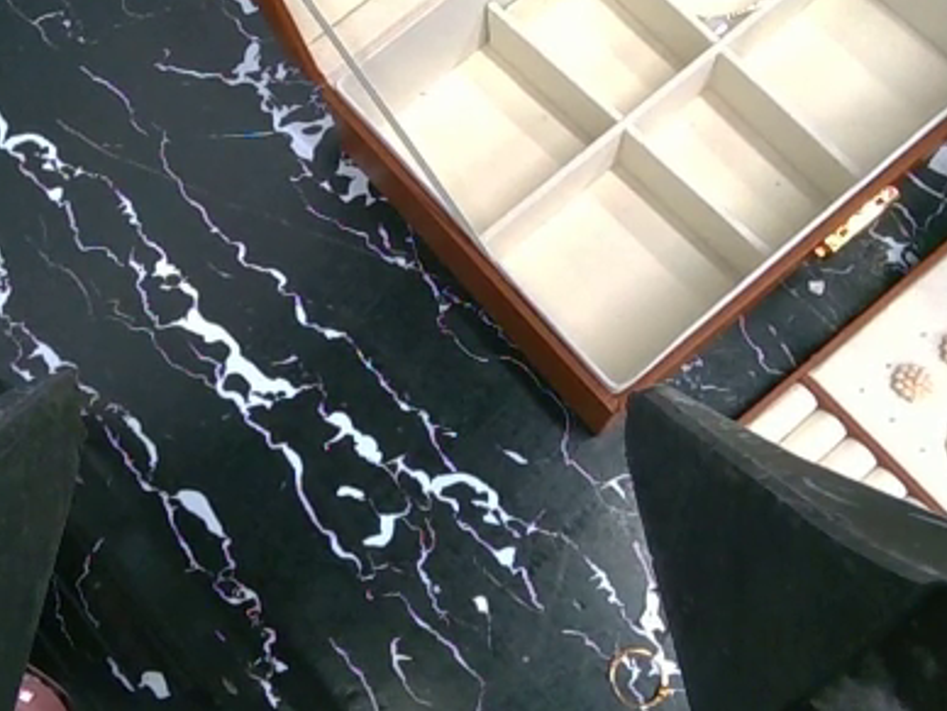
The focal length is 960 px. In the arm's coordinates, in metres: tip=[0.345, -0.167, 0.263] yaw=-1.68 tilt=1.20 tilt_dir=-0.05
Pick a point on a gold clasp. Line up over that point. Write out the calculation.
Gold clasp: at (884, 196)
Where the gripper would land: (447, 535)
Error right in the image ≈ 0.164 m
Error up in the image ≈ 0.115 m
Image right, in the arm's axes = (cos(yaw), sin(yaw)) = (cos(-1.68), sin(-1.68)) = (-0.109, -0.994)
Image up, in the arm's axes = (-sin(yaw), cos(yaw)) = (0.994, -0.109)
Move = error right * image right + error up * image up = 0.164 * (-0.109, -0.994) + 0.115 * (0.994, -0.109) = (0.096, -0.176) m
Target = tip + move = (0.345, -0.167) + (0.096, -0.176) = (0.441, -0.343) m
Distance to move = sqrt(0.096^2 + (-0.176)^2) = 0.200 m
Lined up before the move (within 0.02 m)? 0.200 >= 0.02, so no
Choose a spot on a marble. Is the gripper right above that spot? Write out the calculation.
Marble: at (50, 152)
Where the gripper would land: (447, 535)
Error right in the image ≈ -0.190 m
Error up in the image ≈ 0.178 m
Image right, in the arm's axes = (cos(yaw), sin(yaw)) = (cos(-1.68), sin(-1.68)) = (-0.109, -0.994)
Image up, in the arm's axes = (-sin(yaw), cos(yaw)) = (0.994, -0.109)
Move = error right * image right + error up * image up = -0.190 * (-0.109, -0.994) + 0.178 * (0.994, -0.109) = (0.198, 0.169) m
Target = tip + move = (0.345, -0.167) + (0.198, 0.169) = (0.543, 0.002) m
Distance to move = sqrt(0.198^2 + 0.169^2) = 0.260 m
Lined up (within 0.02 m)? 0.260 >= 0.02, so no
